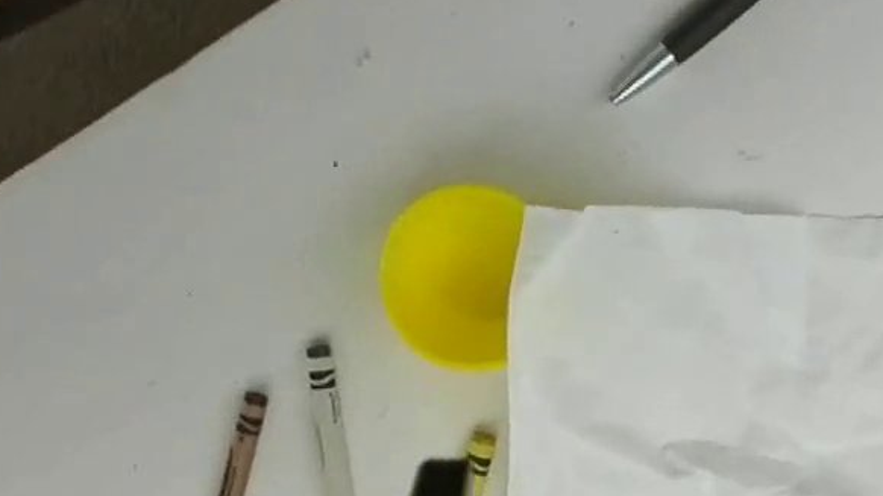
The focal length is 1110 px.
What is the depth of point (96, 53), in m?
1.205
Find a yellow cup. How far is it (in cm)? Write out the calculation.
Pixel: (455, 231)
Edge pixels: (436, 363), (459, 186)
Apparent size = sqrt((459 - 436)^2 + (363 - 186)^2) = 178 px
Physical size: about 5.8 cm
Depth = focal length * physical size / apparent size = 1110 * 5.8 / 178 = 36.2 cm
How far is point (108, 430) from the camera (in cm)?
41.1
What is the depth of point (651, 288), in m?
0.381
